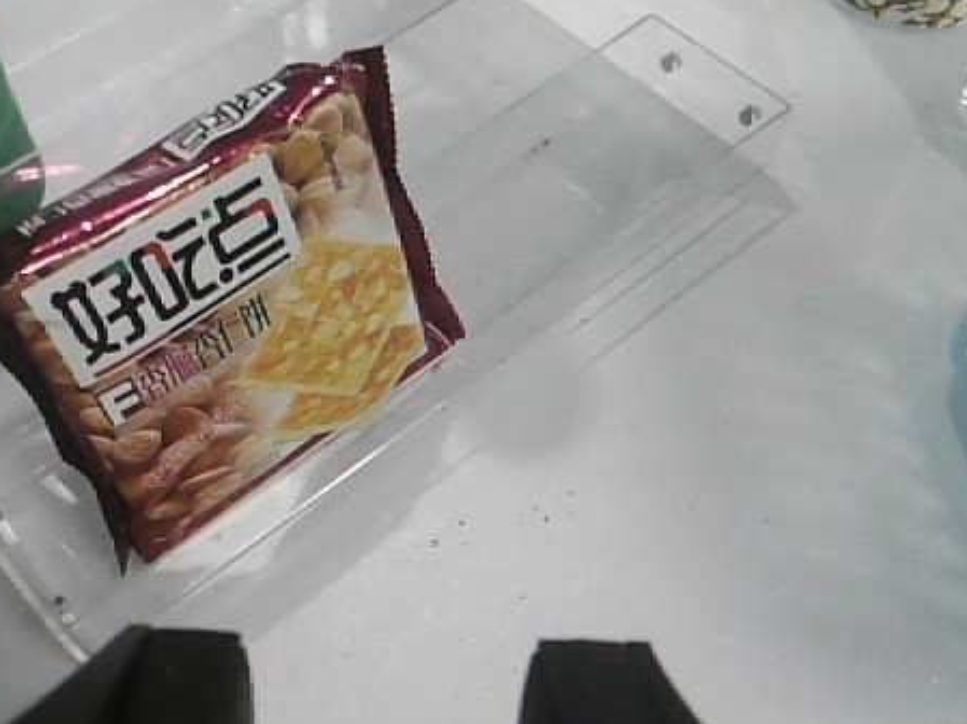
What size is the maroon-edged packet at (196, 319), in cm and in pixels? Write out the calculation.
Actual size ≈ 13.3 cm
Edges: (46, 417), (403, 187)
Size in the image = sqrt((403 - 46)^2 + (417 - 187)^2) = 425 px
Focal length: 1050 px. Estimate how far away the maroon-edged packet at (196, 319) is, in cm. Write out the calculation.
Distance from the camera = focal length * actual size / size in the image = 1050 * 13.3 / 425 = 32.9 cm
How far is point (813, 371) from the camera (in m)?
0.406
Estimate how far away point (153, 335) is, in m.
0.307
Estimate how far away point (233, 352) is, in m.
0.328
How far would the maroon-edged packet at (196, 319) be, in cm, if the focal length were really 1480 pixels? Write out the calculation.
Distance from the camera = focal length * actual size / size in the image = 1480 * 13.3 / 425 = 46.3 cm
